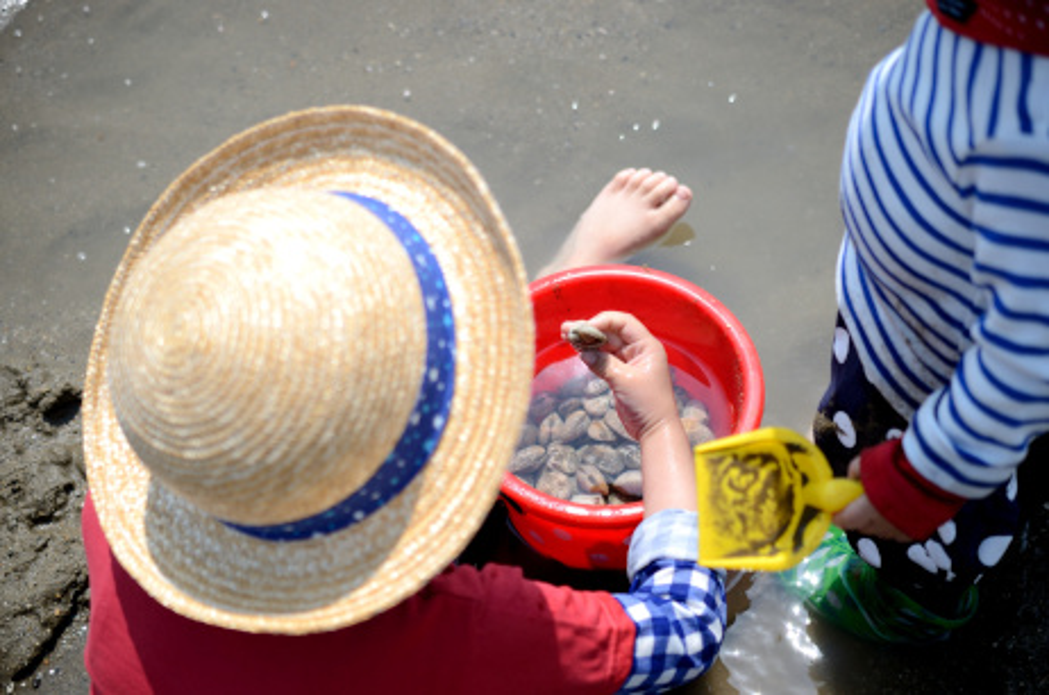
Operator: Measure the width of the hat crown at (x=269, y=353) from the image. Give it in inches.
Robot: 6.9 in.
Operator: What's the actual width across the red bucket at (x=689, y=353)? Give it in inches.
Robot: 10.7 in.
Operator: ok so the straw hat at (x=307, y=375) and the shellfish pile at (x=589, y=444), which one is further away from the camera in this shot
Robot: The shellfish pile.
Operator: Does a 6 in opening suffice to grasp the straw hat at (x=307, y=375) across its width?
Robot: No.
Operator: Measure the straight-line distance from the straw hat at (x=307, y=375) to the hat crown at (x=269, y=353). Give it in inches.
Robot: 1.0 in.
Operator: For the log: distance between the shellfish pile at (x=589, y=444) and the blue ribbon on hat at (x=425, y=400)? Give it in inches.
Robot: 19.1 in.
